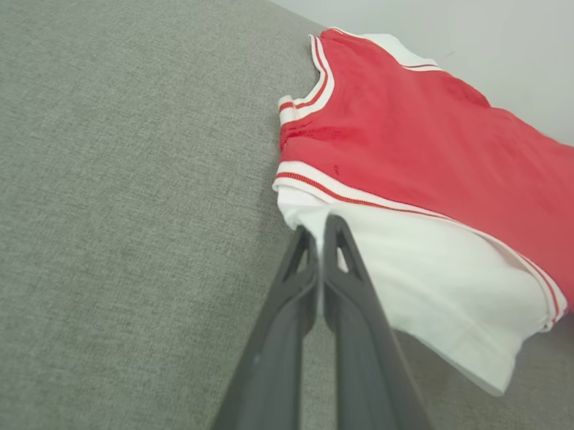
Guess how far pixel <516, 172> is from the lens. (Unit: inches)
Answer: I'd estimate 12.7 inches.
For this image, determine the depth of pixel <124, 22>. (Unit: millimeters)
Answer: 267 millimeters or so.
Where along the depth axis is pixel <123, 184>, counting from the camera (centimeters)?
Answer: 18.9 centimeters.
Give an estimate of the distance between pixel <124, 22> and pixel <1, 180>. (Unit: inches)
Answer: Somewhere around 6.3 inches.
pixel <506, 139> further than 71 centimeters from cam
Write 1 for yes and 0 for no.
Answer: 0
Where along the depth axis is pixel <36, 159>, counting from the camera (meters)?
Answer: Roughly 0.181 meters.
